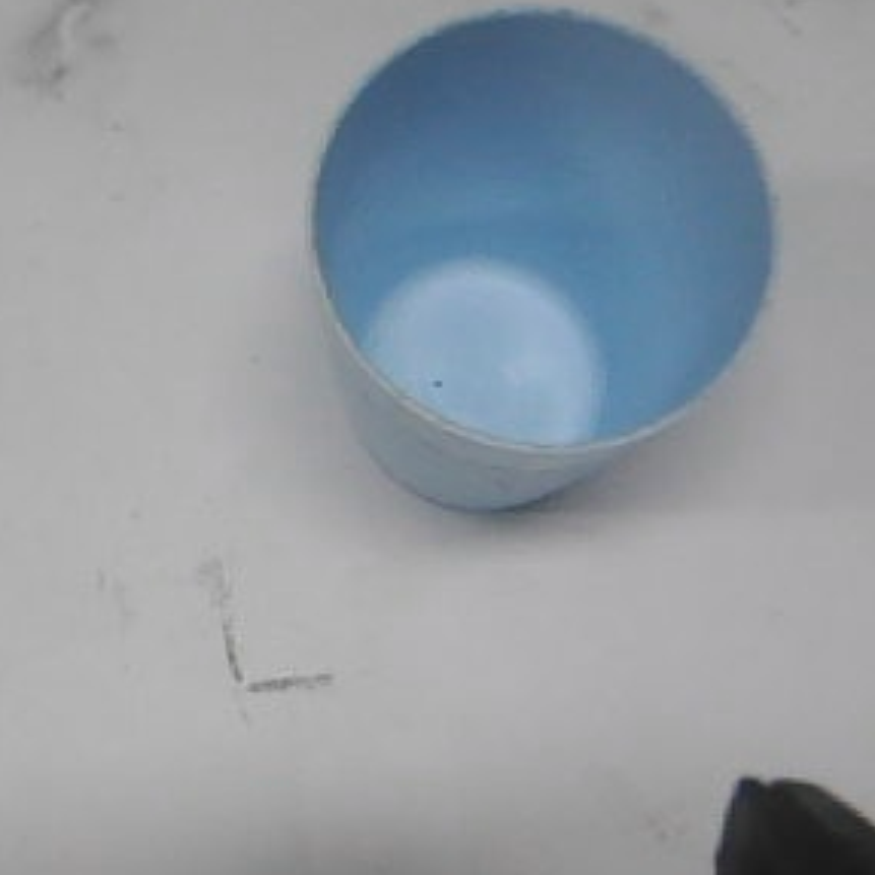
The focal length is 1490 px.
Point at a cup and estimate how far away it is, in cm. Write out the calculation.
Pixel: (538, 202)
Opposite edges: (327, 295), (769, 206)
Span in the image = sqrt((769 - 327)^2 + (295 - 206)^2) = 451 px
Actual span ≈ 8.5 cm
Depth = focal length * actual span / span in the image = 1490 * 8.5 / 451 = 28.1 cm
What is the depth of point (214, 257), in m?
0.322
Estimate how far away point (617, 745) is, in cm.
30.0
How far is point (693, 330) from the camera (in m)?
0.269
